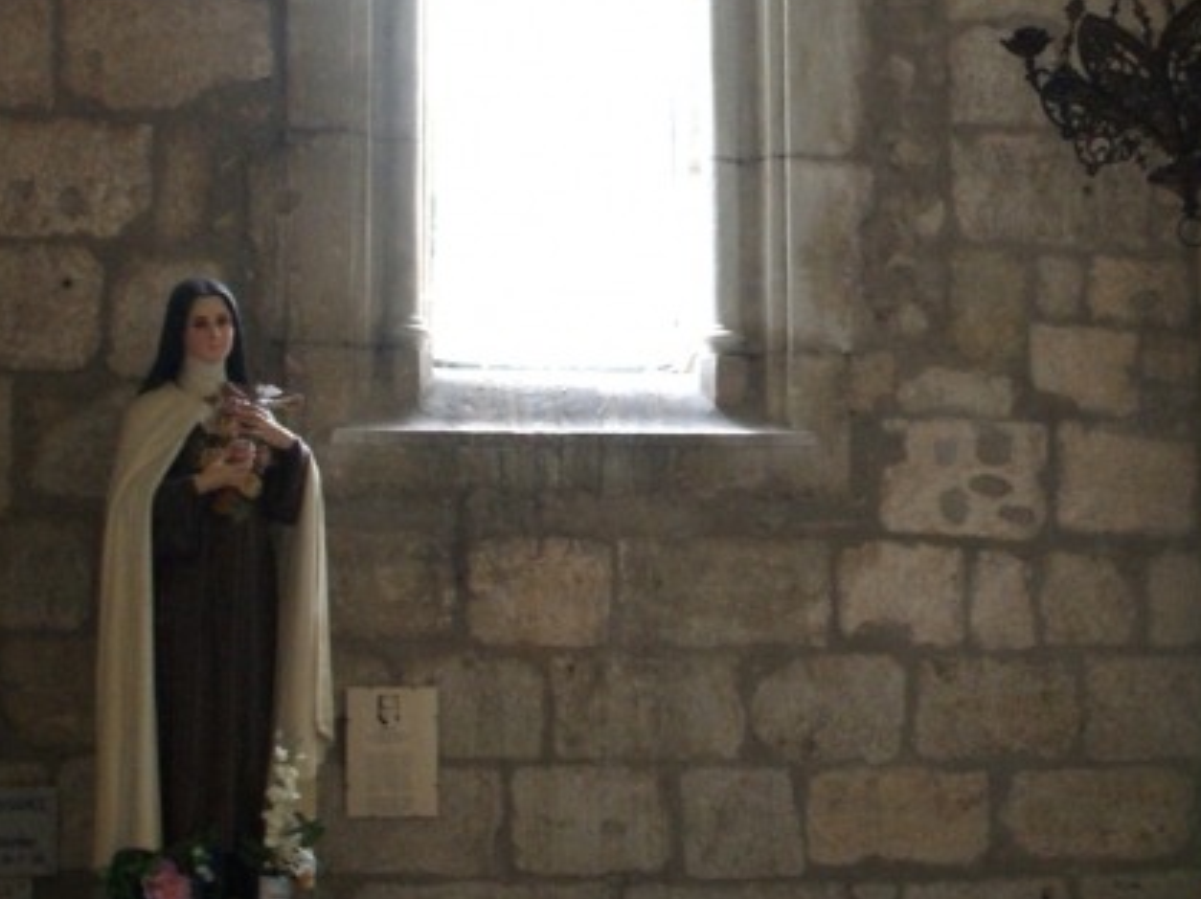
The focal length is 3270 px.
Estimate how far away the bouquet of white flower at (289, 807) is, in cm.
657.8
